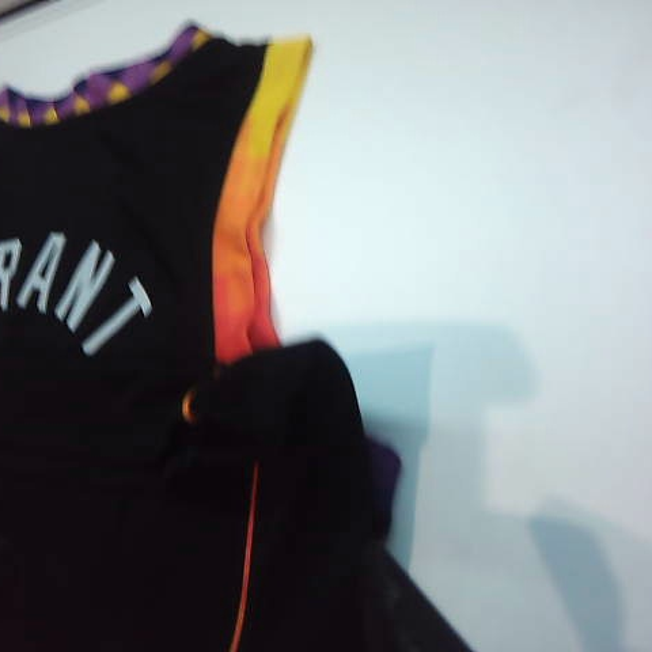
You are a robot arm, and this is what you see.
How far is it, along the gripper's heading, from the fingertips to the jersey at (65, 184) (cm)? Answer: 27.5
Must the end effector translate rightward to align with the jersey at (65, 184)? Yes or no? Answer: No
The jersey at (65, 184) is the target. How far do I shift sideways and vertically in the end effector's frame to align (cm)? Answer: 10.0 left, 3.3 down
